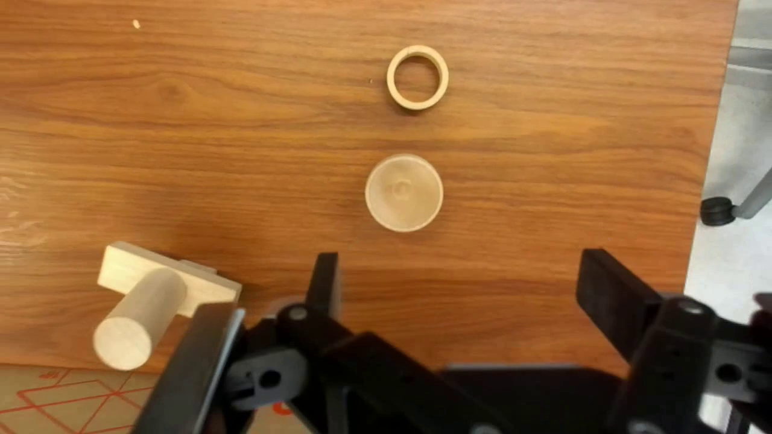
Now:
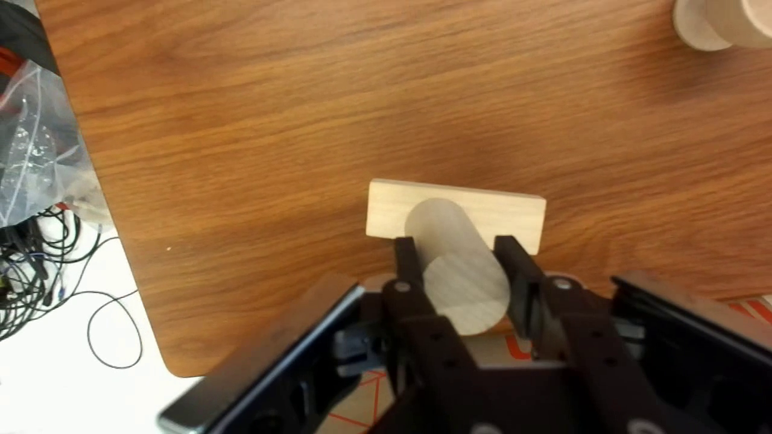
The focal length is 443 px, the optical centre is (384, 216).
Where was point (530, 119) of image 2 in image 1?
[265, 223]
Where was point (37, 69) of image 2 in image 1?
out of view
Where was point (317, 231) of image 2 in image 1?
[84, 264]
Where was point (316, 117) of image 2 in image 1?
[101, 176]
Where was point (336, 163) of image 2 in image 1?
[110, 216]
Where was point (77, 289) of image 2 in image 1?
out of view
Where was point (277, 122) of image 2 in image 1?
[68, 171]
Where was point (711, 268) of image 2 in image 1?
hidden
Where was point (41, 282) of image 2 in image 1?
out of view
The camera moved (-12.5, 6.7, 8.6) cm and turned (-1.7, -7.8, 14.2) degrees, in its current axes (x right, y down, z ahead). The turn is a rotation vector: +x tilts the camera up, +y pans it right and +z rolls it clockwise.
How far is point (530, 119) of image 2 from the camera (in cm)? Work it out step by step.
In image 1: (265, 223)
Lens distortion: small
Without the rotation = (265, 223) rotated by (1.7, 7.8, -14.2) degrees = (331, 231)
Parallax in x = 331 - 530 = -199 px
Pixels from centre = 331 - 384 = -53 px
Depth = (focal length * move right - pixels from centre * move ahead) / parallax = (443 * (-12.5) - (-53) * 8.6) / (-199) = (-5537.5 - (-455.8)) / (-199) = -5081.7 / (-199) = 25.5 cm
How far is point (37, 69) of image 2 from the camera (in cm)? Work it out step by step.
In image 1: out of view, so can't triangulate
Estimated depth: about 75.3 cm
